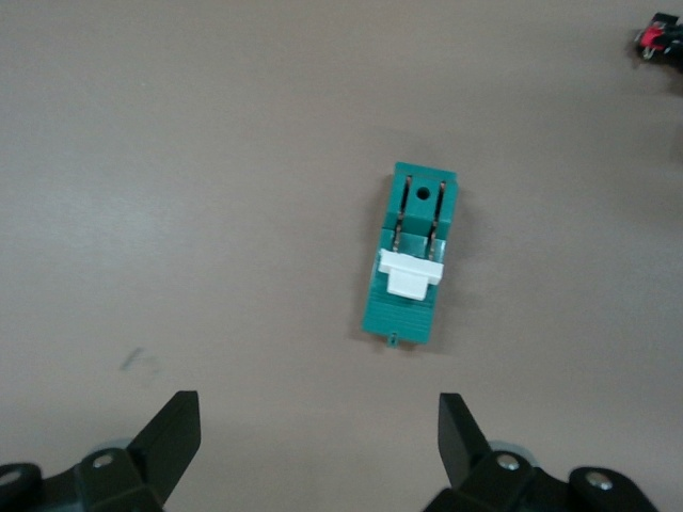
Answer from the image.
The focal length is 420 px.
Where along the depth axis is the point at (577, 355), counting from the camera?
The depth is 0.281 m.
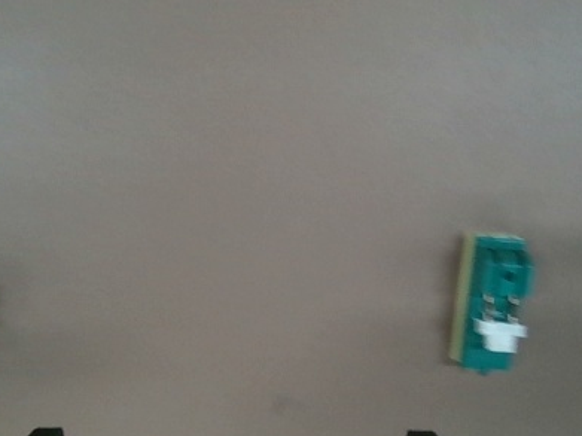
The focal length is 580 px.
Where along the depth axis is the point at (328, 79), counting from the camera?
The depth is 0.505 m.
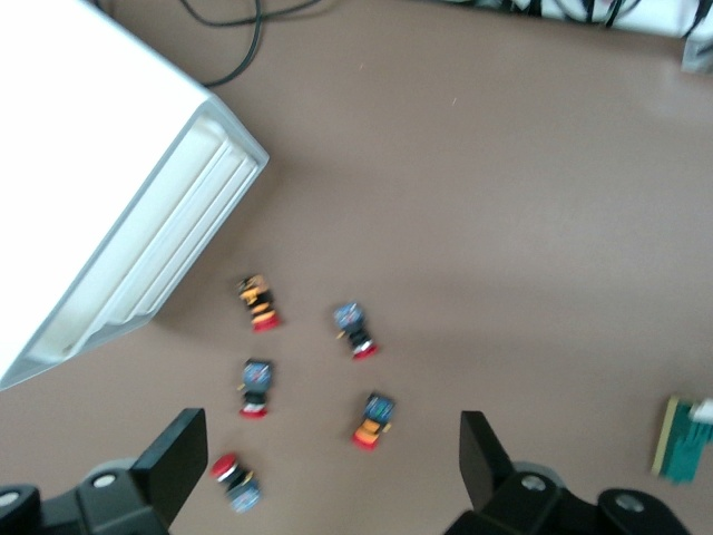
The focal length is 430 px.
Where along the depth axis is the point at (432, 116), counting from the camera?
The depth is 0.609 m.
